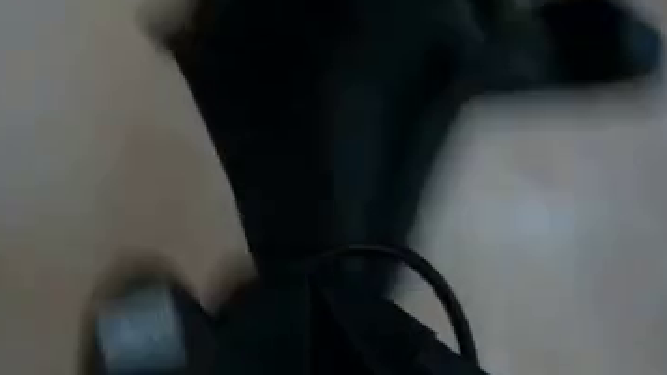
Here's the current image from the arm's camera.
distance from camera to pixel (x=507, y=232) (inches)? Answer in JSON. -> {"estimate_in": 11.5}
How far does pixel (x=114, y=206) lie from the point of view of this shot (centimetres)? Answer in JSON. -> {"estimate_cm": 20.1}
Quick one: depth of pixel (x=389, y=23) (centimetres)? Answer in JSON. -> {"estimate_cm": 11.7}
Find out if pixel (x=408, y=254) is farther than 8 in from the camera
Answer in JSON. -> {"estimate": false}
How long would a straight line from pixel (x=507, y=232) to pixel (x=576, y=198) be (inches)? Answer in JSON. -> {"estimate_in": 2.3}
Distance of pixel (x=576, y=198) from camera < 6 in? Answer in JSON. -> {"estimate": false}
